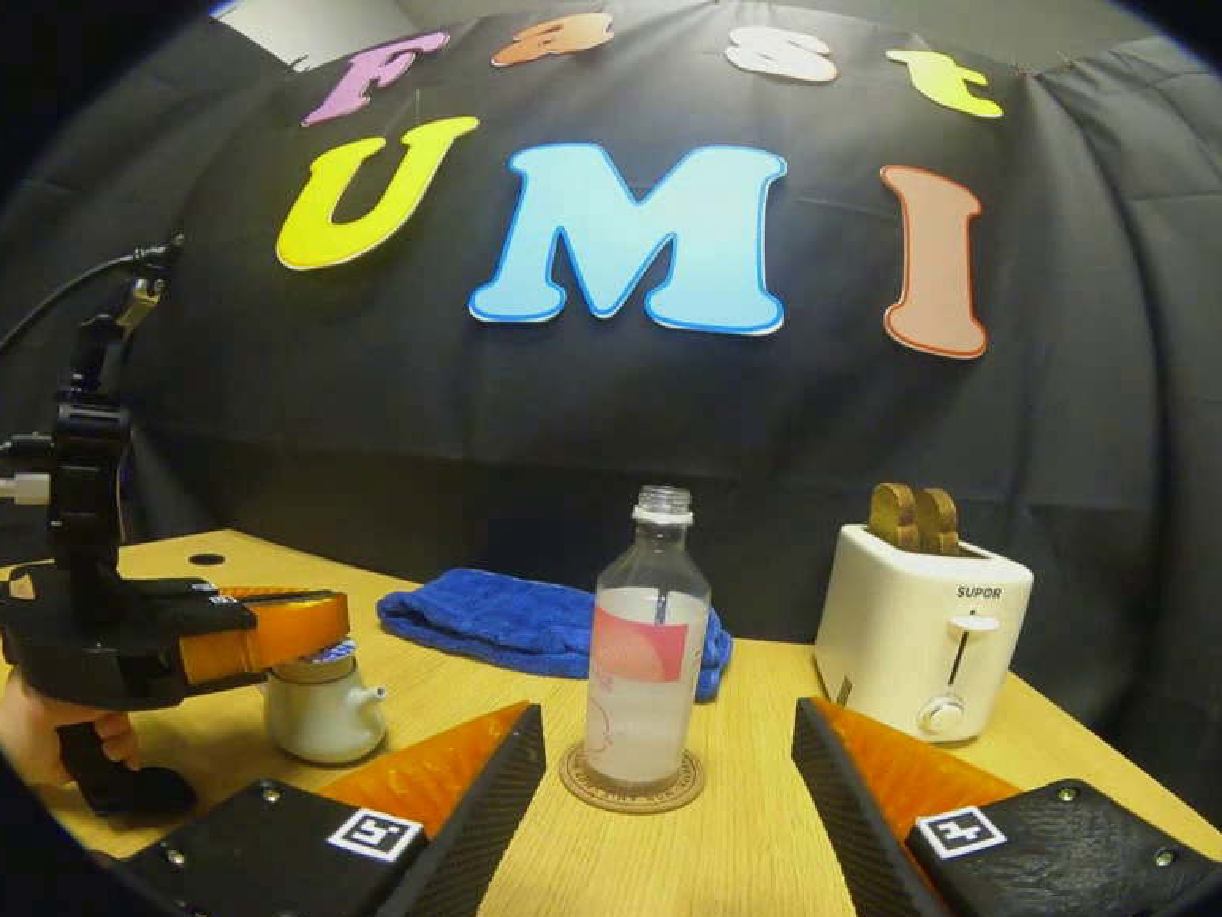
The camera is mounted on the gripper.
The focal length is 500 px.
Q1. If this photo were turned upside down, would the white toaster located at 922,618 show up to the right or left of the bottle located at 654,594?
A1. left

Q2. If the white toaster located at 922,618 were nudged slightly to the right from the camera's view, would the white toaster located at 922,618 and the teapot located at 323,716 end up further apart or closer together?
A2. further apart

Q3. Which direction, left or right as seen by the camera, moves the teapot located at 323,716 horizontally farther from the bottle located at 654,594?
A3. left

